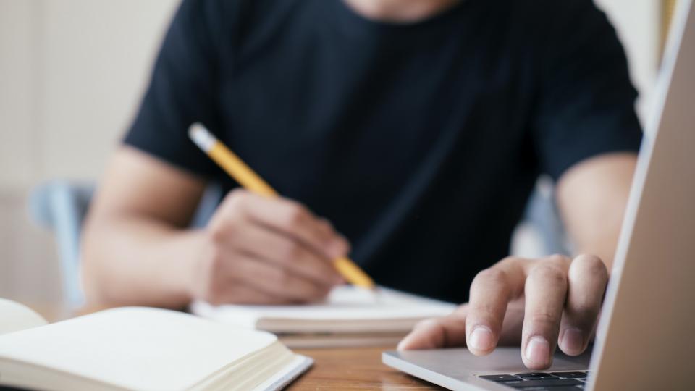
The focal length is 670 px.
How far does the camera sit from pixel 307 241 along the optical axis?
657mm

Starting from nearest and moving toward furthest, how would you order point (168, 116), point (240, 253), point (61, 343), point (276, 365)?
point (61, 343) → point (276, 365) → point (240, 253) → point (168, 116)

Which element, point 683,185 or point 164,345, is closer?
point 683,185

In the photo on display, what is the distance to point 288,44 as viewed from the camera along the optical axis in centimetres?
97

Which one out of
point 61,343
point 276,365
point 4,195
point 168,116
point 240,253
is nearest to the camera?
point 61,343

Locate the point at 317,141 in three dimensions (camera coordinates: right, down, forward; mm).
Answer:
(-42, -76, 947)

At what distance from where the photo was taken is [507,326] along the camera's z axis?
0.43 metres

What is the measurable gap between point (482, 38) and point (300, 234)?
1.56 ft

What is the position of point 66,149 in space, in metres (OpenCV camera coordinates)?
(-0.82, -0.13, 1.96)

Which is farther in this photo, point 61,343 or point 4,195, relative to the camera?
point 4,195

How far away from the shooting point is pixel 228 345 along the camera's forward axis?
1.14 feet

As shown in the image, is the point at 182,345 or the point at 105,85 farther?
the point at 105,85

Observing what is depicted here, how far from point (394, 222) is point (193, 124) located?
31 cm

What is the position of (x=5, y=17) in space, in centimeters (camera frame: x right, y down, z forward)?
(-96, -50, 188)

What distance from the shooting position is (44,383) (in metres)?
0.25

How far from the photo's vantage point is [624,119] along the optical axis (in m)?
0.85

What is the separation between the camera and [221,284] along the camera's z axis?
639 mm

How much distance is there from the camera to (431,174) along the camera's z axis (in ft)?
3.11

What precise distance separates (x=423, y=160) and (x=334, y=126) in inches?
5.4

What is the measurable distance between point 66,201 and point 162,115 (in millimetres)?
362

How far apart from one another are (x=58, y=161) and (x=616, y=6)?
1.72 metres

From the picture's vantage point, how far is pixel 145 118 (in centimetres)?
95

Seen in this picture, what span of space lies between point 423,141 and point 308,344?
0.51 metres
